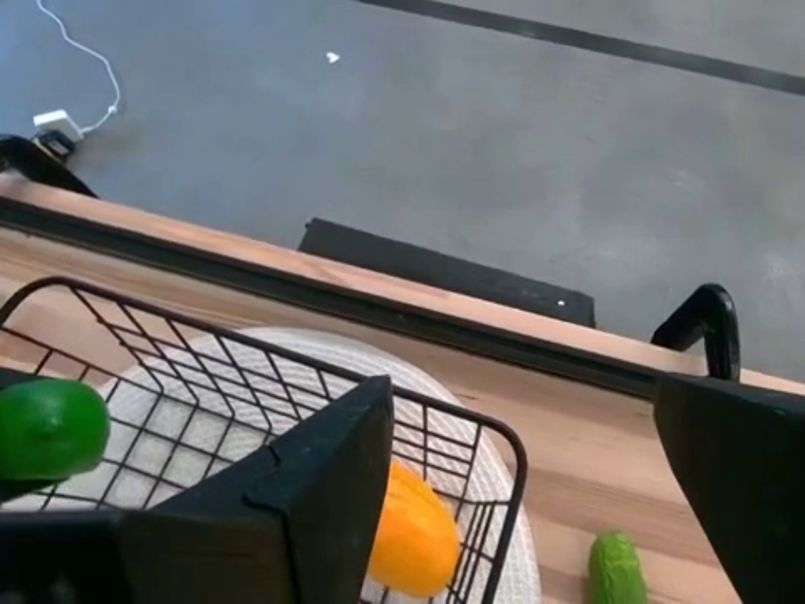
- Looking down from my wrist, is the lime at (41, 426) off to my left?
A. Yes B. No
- A
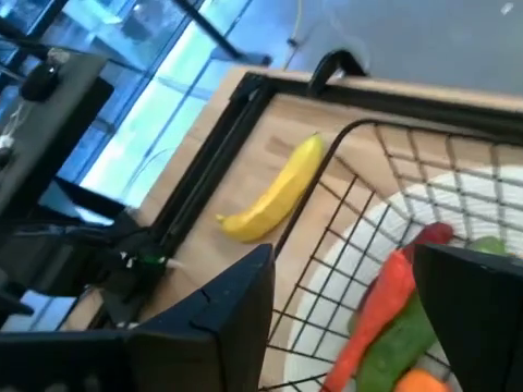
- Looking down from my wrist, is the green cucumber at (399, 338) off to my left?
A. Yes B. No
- B
